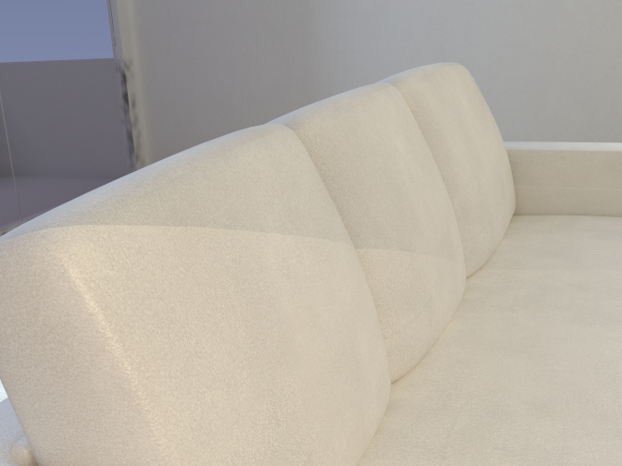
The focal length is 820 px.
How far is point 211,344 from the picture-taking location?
931mm

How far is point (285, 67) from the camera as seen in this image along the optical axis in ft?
15.3

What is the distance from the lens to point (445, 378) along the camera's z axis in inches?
57.7

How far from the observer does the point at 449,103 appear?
206 centimetres

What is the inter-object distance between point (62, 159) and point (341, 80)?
1.59m

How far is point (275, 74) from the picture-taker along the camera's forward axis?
4.69m

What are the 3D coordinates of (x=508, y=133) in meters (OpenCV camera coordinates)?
(1.02, -0.52, 4.27)

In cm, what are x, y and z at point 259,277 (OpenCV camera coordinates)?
(-7, 6, 105)

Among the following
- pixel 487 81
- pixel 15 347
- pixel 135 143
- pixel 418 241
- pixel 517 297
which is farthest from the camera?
pixel 135 143

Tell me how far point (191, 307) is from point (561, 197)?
5.87 feet

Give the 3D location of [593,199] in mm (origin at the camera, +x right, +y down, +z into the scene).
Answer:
(834, -100, 2433)

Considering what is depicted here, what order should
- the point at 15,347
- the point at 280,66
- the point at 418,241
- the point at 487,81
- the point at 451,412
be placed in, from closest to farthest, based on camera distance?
the point at 15,347 < the point at 451,412 < the point at 418,241 < the point at 487,81 < the point at 280,66

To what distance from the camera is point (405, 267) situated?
150cm

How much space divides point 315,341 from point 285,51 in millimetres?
3702

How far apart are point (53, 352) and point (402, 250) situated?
0.79 meters

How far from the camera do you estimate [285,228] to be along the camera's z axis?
1.15m

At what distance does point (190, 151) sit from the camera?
1.11 meters

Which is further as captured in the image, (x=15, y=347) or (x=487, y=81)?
(x=487, y=81)

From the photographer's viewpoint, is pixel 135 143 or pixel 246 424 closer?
pixel 246 424

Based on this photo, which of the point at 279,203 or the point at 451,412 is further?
the point at 451,412

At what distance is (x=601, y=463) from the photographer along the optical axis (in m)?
1.17

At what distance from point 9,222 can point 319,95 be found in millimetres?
1799

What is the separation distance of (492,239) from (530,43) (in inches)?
91.1
